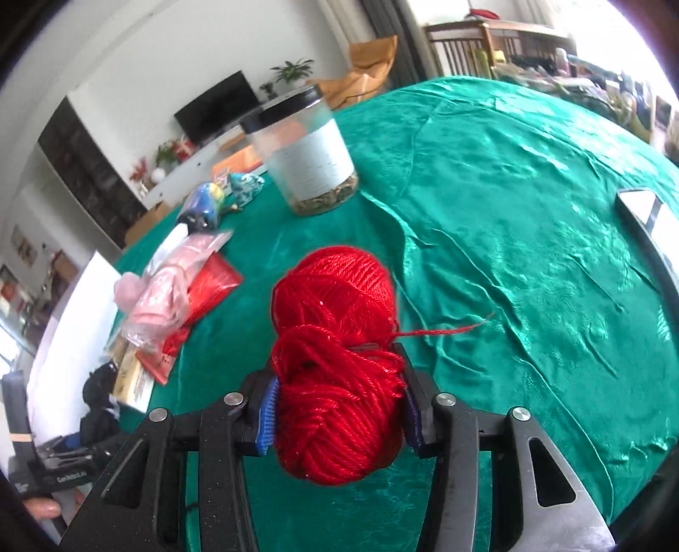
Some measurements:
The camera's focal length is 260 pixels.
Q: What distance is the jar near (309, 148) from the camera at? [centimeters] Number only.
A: 20.6
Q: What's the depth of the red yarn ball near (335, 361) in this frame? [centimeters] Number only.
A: 9.1
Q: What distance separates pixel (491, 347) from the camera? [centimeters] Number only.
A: 11.6
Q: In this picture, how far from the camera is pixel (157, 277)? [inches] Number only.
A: 7.4
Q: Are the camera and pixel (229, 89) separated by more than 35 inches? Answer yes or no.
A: Yes
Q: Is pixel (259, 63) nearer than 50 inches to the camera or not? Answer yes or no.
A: No
